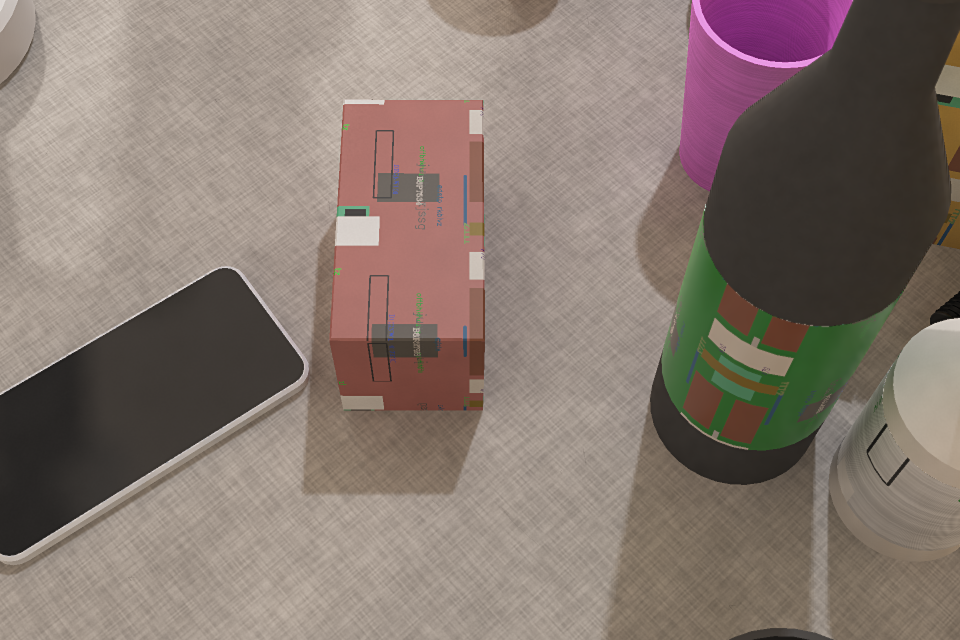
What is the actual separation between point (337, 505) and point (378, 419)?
4.5 centimetres

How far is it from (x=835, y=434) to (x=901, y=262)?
0.622ft

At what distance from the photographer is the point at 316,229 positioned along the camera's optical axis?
632mm

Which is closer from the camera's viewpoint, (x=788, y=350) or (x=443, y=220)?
(x=788, y=350)

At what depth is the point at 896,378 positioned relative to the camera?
1.593 feet

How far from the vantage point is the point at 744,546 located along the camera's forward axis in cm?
55.6

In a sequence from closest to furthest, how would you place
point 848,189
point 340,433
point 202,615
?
point 848,189 → point 202,615 → point 340,433

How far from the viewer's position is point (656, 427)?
0.580m

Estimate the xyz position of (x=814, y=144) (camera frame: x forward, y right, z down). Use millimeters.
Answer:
(386, 101, -53)

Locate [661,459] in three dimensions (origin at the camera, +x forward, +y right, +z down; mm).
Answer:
(575, 82, 63)

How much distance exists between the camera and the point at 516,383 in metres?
0.593

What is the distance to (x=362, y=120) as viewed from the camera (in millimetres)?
576

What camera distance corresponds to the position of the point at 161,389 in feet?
1.904

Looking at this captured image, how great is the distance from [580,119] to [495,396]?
0.165 metres

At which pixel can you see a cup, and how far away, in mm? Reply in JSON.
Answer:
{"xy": [739, 74], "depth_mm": 551}

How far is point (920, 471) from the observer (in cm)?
48.5

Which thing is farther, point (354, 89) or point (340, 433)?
point (354, 89)

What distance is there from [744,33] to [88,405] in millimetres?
353
